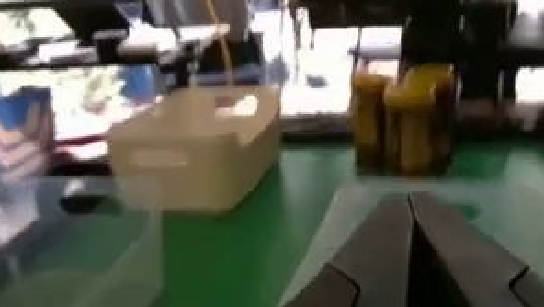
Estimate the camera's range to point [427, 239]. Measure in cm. It's roughly 8.4 centimeters from the lens.
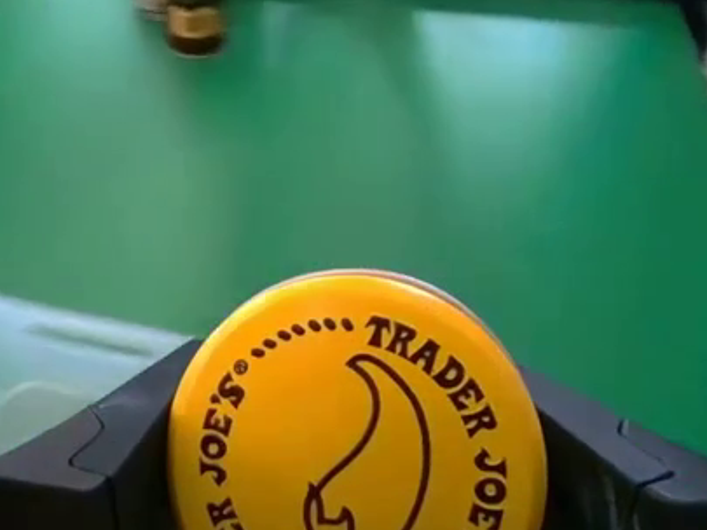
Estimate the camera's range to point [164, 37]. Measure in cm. It's roughly 40.8 centimeters from the lens.
